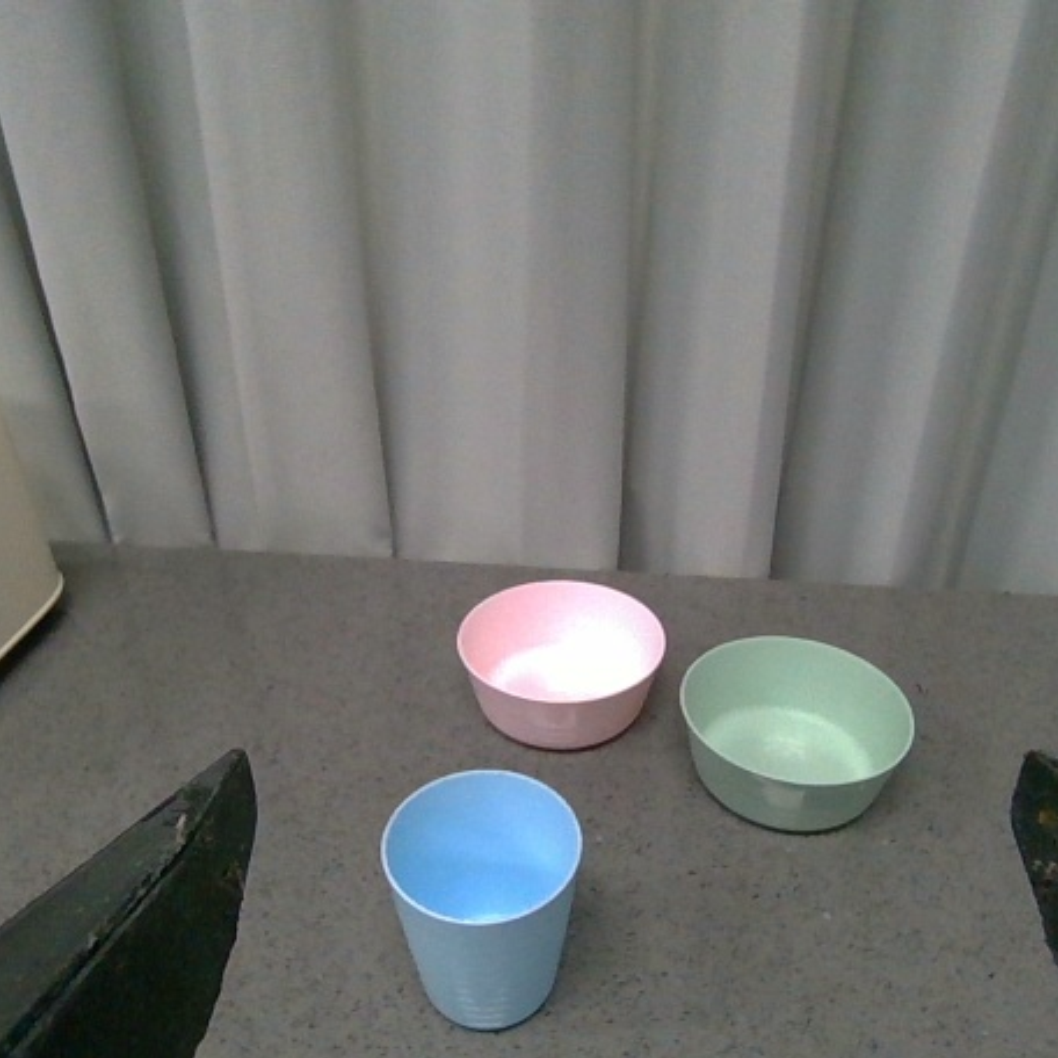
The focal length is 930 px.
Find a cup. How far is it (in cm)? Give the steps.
Position in the image: (483, 845)
Opposite edges: (458, 774), (533, 1013)
Apparent span = √((533 − 458)² + (1013 − 774)²) = 250 px
True span ≈ 10.1 cm
Depth = focal length × true span / apparent span = 930 × 10.1 / 250 = 37.6 cm
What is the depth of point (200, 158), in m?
0.57
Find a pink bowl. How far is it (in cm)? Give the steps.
Position in the image: (562, 655)
Opposite edges: (465, 664), (657, 664)
Apparent span = 657 − 465 = 192 px
True span ≈ 11.2 cm
Depth = focal length × true span / apparent span = 930 × 11.2 / 192 = 54.2 cm
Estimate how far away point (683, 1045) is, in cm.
36.9
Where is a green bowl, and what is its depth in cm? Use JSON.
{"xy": [799, 729], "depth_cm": 52.5}
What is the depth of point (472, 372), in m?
0.62
